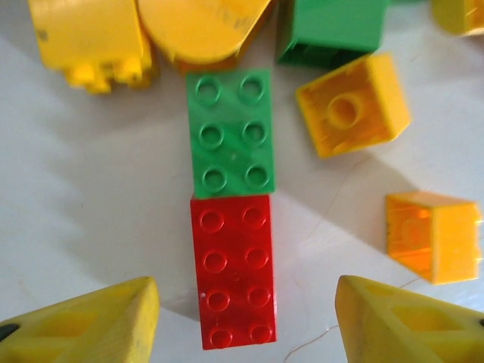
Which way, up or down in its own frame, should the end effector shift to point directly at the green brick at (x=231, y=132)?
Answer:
up
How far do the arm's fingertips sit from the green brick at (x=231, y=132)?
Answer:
56 mm
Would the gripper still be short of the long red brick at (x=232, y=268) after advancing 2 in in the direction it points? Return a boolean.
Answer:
false
